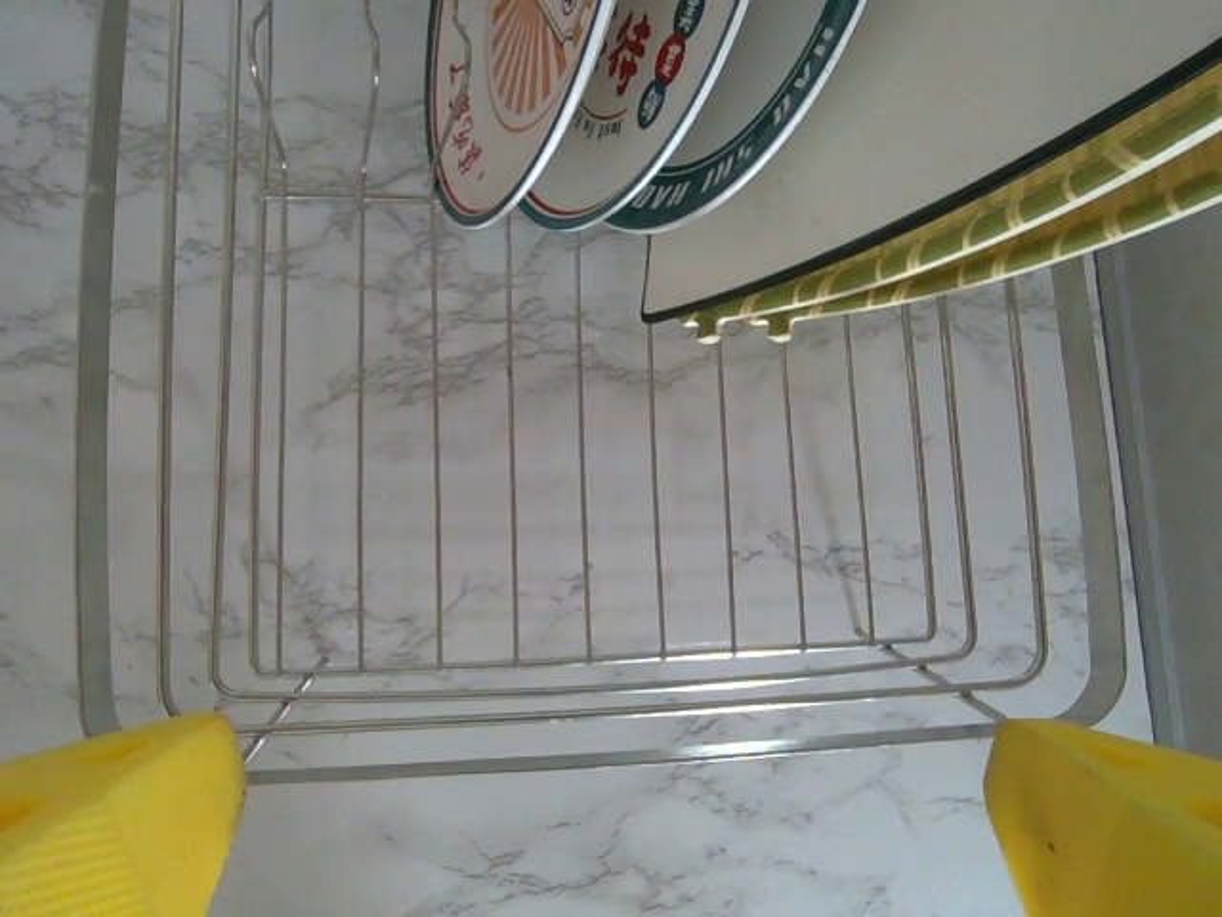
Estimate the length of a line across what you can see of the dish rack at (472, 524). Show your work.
Actual span ≈ 46.0 cm
Edge pixels: (79, 391), (1100, 391)
Span in pixels = 1100 − 79 = 1021 px
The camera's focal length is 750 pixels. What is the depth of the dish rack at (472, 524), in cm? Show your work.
Distance = focal length × actual span ÷ span in pixels = 750 × 46.0 ÷ 1021 = 33.8 cm
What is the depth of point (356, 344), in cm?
33.1
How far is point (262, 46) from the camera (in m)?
0.342
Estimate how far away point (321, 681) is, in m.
0.312
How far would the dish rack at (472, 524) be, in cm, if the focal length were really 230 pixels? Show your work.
Distance = focal length × actual span ÷ span in pixels = 230 × 46.0 ÷ 1021 = 10.4 cm
